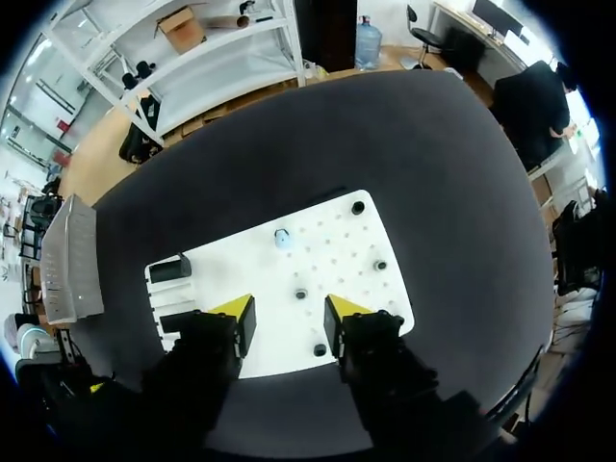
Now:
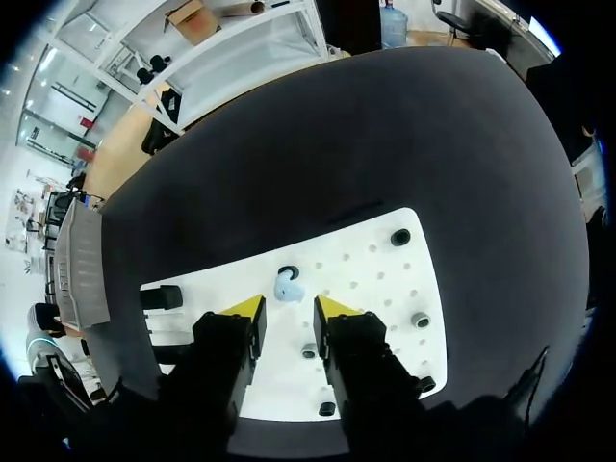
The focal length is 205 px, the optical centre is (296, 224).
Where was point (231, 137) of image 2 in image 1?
[230, 142]
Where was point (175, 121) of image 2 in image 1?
[154, 128]
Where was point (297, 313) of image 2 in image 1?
[288, 266]
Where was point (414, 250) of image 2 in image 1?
[369, 217]
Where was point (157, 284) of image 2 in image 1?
[163, 262]
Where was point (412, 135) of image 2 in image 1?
[367, 141]
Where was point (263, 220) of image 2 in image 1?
[259, 202]
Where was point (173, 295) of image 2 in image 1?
[185, 263]
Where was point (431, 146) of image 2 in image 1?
[381, 149]
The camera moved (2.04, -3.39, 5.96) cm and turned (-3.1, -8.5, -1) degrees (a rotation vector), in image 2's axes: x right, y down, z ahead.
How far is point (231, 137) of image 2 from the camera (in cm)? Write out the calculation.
Same point in image 1: (230, 142)
Lens distortion: too large to triangulate
Depth: about 19.6 cm
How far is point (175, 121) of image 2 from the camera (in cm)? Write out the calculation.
Same point in image 1: (154, 128)
Lens distortion: too large to triangulate
Depth: about 118.0 cm
